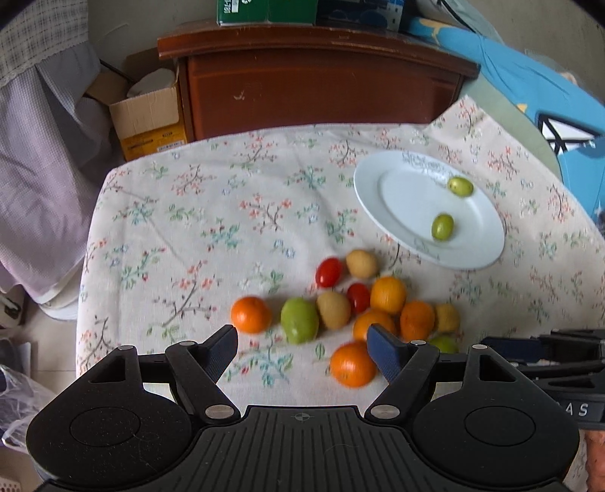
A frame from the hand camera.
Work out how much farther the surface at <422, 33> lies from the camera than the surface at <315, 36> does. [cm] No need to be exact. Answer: 15 cm
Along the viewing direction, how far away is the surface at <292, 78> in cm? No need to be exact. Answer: 31 cm
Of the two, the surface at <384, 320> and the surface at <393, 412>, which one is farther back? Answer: the surface at <384, 320>
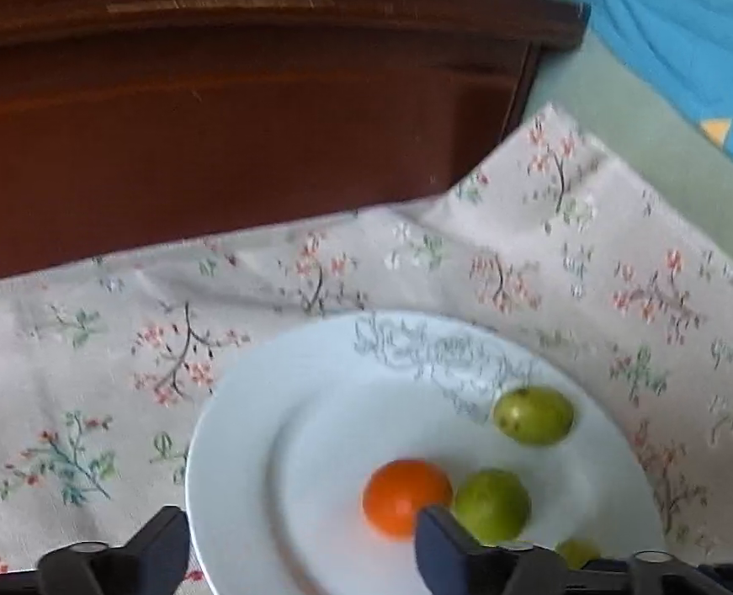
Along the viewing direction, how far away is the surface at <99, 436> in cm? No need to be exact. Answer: 24 cm
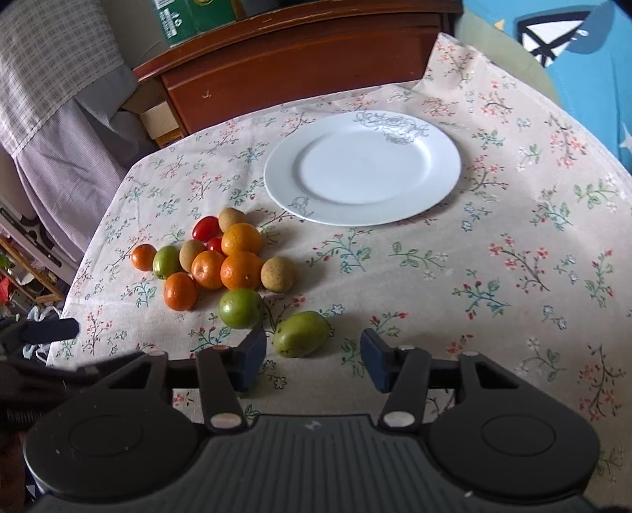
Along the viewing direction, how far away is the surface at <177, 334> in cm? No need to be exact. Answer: 22 cm
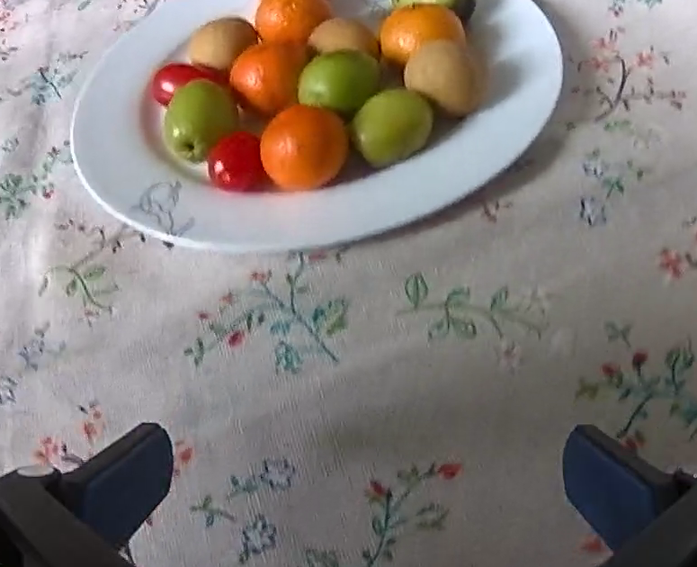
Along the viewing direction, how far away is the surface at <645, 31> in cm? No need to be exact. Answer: 27 cm
